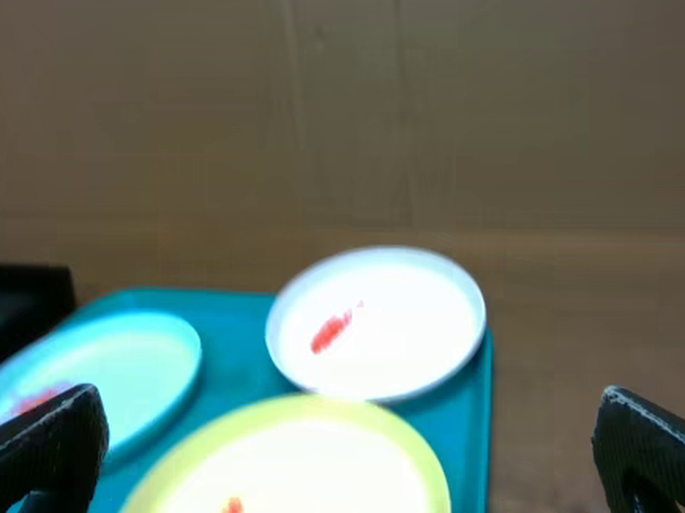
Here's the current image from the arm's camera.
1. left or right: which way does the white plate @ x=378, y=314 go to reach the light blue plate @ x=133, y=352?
left
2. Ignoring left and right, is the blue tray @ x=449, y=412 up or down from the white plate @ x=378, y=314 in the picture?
down
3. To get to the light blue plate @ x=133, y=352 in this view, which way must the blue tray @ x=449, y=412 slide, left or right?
left
